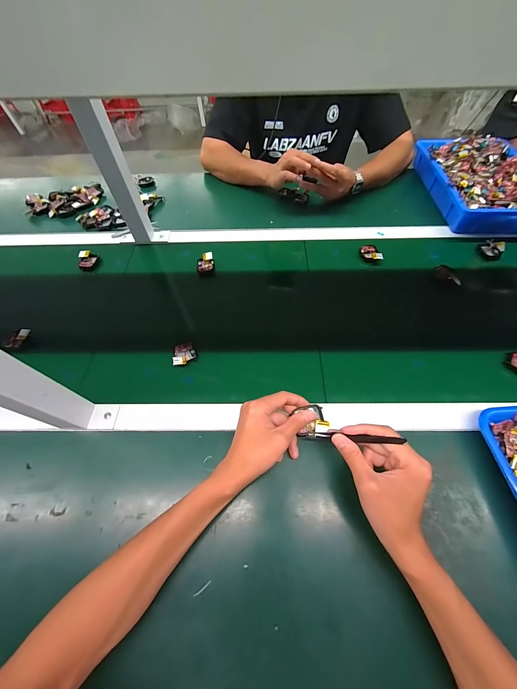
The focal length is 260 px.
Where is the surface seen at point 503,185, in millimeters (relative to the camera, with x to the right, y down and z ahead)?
(588, -382, 618)

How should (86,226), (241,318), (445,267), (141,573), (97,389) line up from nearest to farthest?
1. (141,573)
2. (97,389)
3. (445,267)
4. (86,226)
5. (241,318)

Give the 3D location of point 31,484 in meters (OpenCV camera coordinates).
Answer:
(-0.310, 0.191, 0.350)

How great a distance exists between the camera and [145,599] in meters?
0.269

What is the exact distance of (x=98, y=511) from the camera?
0.335 m

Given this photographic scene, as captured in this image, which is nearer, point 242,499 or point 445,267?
point 242,499

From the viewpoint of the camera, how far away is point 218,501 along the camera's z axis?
0.296 meters

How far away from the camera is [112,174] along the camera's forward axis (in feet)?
1.599

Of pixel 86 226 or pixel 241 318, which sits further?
pixel 241 318

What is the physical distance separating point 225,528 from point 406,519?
0.690 feet

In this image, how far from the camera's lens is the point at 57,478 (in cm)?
35.4

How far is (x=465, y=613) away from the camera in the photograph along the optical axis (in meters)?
0.236

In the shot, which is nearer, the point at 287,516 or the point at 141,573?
the point at 141,573

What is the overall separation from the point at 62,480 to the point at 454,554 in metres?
0.511

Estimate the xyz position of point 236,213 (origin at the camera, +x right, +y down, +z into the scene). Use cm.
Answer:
(-5.9, -34.9, 68.3)

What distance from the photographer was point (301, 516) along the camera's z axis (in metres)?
0.330

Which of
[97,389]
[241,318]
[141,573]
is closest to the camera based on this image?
[141,573]

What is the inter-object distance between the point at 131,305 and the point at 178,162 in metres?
2.077

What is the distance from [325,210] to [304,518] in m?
0.691

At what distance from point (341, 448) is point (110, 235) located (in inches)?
26.83

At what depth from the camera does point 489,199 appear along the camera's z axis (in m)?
0.584

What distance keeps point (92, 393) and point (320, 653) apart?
0.455 meters

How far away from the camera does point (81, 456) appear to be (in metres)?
0.365
